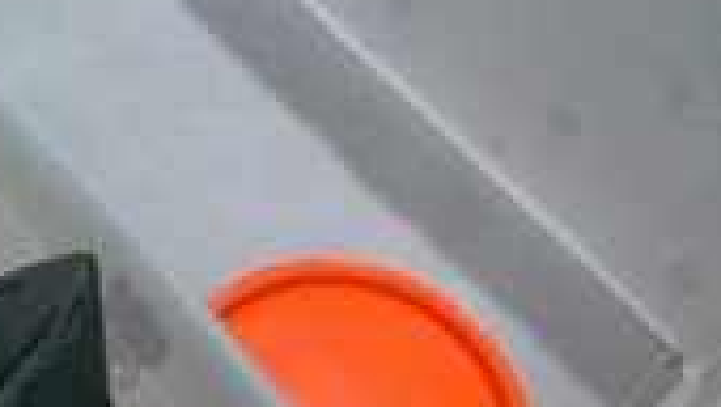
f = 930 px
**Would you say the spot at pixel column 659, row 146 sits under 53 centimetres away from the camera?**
Yes.

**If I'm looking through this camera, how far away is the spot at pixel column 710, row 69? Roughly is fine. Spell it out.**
Thirty-seven centimetres.

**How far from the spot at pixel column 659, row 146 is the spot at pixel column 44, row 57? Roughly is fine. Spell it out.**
Twenty-eight centimetres.

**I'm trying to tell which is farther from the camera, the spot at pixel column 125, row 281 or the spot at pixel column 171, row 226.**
The spot at pixel column 171, row 226.

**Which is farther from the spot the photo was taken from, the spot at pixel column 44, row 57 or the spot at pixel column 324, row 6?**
The spot at pixel column 324, row 6.

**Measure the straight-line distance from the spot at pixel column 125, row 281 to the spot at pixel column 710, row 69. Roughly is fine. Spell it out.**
Twenty-eight centimetres.

